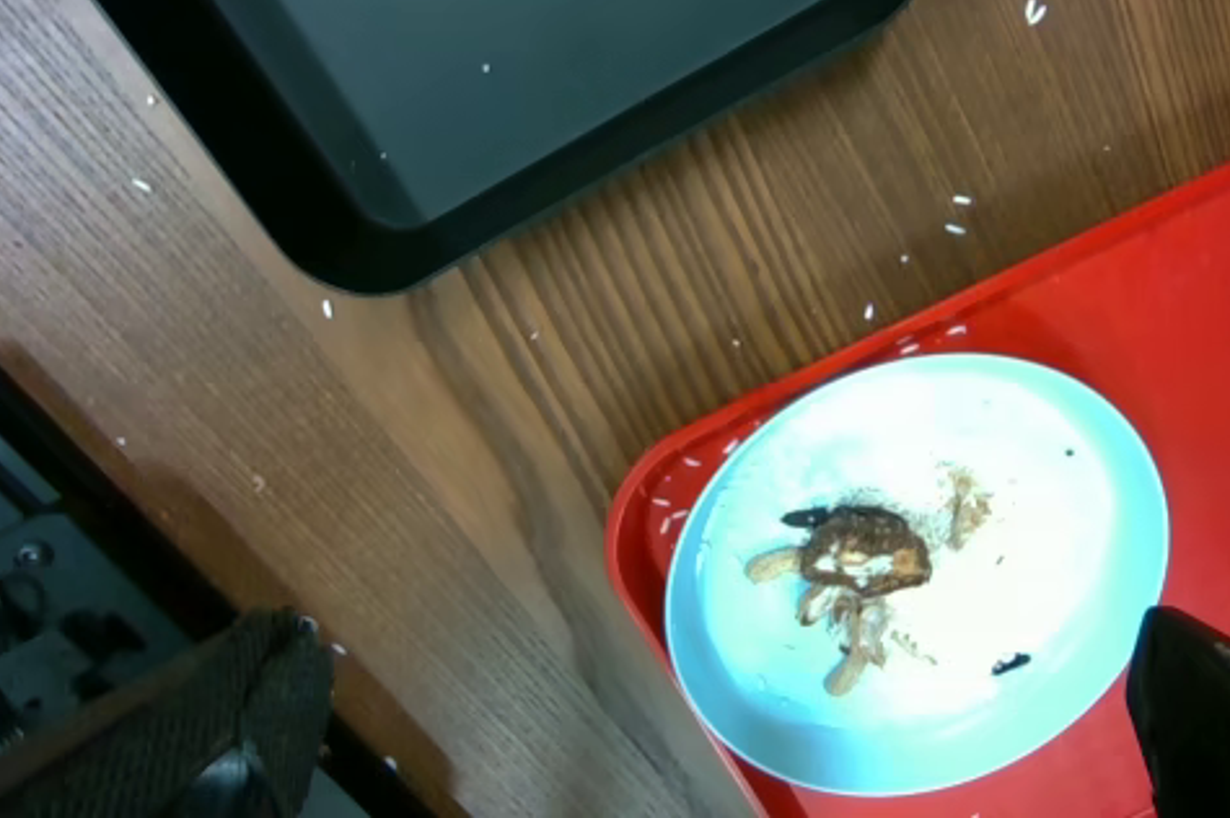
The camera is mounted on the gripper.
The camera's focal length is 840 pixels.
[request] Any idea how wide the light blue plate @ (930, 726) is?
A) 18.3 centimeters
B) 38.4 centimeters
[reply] A)
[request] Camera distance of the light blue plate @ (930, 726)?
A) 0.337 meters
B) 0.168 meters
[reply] A)
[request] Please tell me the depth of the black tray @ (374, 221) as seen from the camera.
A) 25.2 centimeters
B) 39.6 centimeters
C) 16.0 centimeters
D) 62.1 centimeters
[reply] A)
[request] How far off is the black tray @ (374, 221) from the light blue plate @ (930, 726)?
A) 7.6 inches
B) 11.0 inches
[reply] B)
